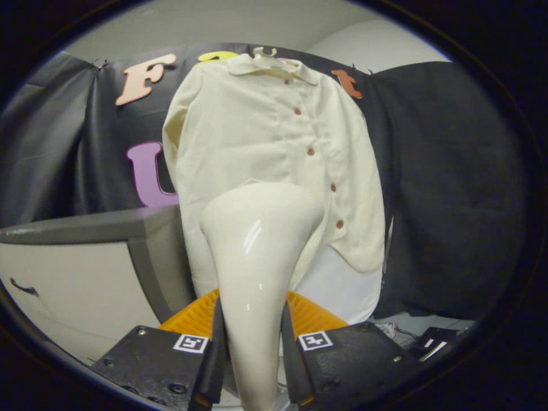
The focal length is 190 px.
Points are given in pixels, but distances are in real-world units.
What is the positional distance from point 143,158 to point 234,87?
1.492ft

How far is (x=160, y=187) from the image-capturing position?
0.56 metres

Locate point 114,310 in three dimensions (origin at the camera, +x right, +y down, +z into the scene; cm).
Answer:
(-14.8, 11.4, 9.8)

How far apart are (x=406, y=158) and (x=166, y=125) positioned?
3.639 ft

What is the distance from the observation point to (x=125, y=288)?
0.11 m

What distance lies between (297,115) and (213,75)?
195mm

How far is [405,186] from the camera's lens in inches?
33.28

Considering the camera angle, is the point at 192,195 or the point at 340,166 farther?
the point at 340,166

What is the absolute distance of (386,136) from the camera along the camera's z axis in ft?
2.71

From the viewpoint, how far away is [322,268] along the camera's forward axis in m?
0.34

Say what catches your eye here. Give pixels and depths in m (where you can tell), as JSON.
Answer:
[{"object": "hanging cream shirt", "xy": [273, 148], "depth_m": 0.299}, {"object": "garment steamer", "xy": [256, 257]}, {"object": "grey-topped cabinet", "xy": [73, 257]}]

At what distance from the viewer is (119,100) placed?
0.41 meters

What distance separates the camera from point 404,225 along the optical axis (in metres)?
0.89

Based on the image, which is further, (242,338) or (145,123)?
(145,123)

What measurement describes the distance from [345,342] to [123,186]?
73.8cm

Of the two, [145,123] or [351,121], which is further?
[145,123]

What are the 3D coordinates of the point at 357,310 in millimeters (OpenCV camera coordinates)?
(219, 295, 363)

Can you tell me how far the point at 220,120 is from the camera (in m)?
0.27
